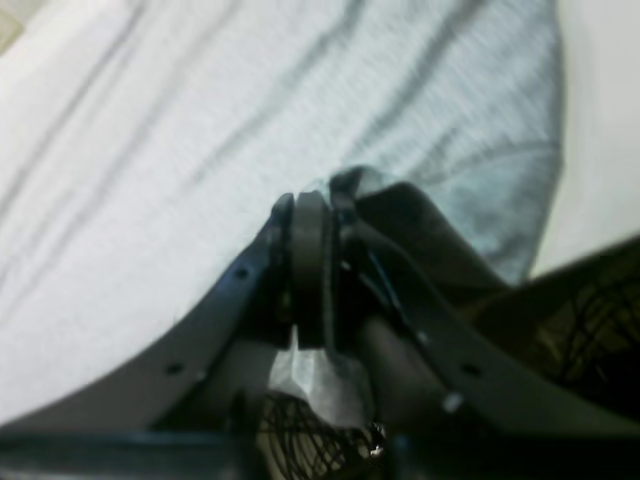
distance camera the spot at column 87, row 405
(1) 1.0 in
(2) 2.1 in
2

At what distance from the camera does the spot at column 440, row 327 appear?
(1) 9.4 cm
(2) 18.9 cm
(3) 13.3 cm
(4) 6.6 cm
4

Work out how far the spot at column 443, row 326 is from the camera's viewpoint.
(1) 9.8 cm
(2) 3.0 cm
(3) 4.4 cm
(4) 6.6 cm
4

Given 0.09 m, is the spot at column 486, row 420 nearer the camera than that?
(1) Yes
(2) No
1

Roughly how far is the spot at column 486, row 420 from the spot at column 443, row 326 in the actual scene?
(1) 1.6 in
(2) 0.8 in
2

